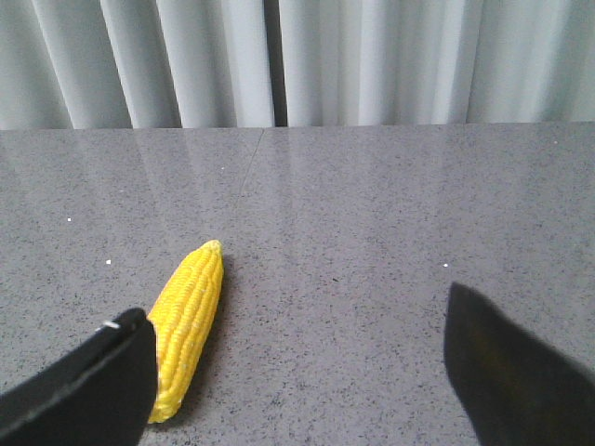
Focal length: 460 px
What's the depth to pixel <524, 188> (metres)? Reply in plain English.
=> The camera is separated from pixel <524, 188> by 0.544m.
What's the depth to pixel <149, 238> (metres)? Reply in plain English.
=> The camera is separated from pixel <149, 238> by 0.500m.
What's the depth to pixel <147, 200> (metres)? Reply in plain English.
=> The camera is separated from pixel <147, 200> by 0.569m.
What's the depth to pixel <368, 303> (metres)? Reply in plain English.
=> The camera is separated from pixel <368, 303> by 0.401m.
What's the depth to pixel <106, 187> (metres)? Reply in plain English.
=> The camera is separated from pixel <106, 187> by 0.602m.
